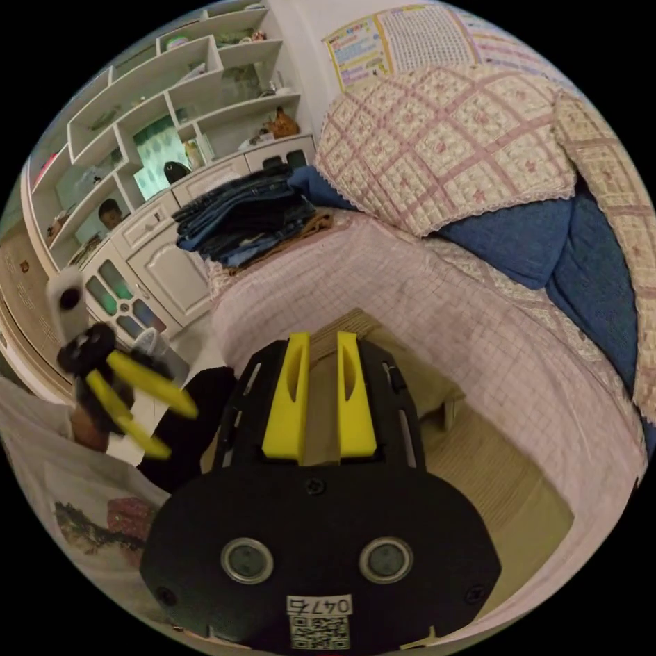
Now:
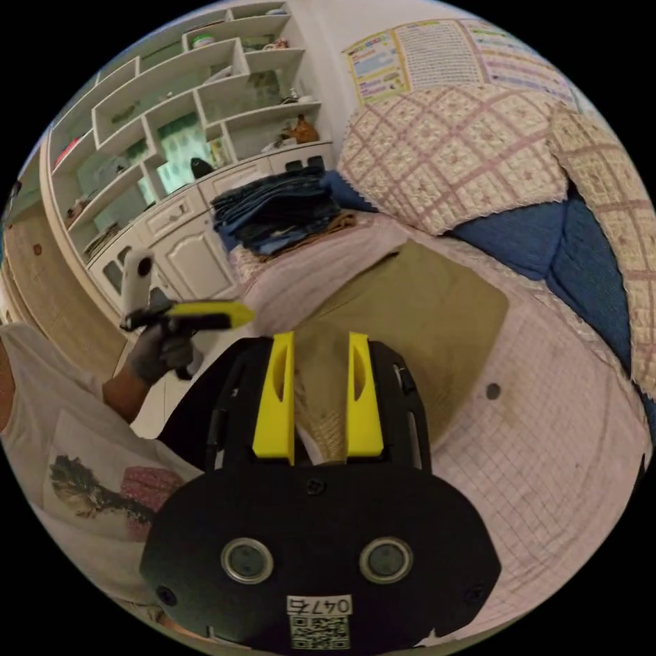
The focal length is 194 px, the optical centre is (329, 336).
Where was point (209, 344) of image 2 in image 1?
[195, 353]
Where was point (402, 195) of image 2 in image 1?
[382, 191]
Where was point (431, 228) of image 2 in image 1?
[415, 229]
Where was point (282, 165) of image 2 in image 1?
[259, 162]
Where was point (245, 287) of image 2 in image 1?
[214, 303]
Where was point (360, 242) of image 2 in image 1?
[333, 249]
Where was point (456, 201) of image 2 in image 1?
[444, 197]
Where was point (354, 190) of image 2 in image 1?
[332, 187]
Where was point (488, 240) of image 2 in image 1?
[481, 243]
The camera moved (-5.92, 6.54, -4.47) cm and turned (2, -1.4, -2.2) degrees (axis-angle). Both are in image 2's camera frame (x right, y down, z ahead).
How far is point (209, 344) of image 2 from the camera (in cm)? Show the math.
In image 1: (195, 353)
Lens distortion: too large to triangulate
Depth ≈ 118.8 cm
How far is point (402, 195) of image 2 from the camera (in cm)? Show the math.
In image 1: (382, 191)
Lens distortion: too large to triangulate
Depth ≈ 51.0 cm
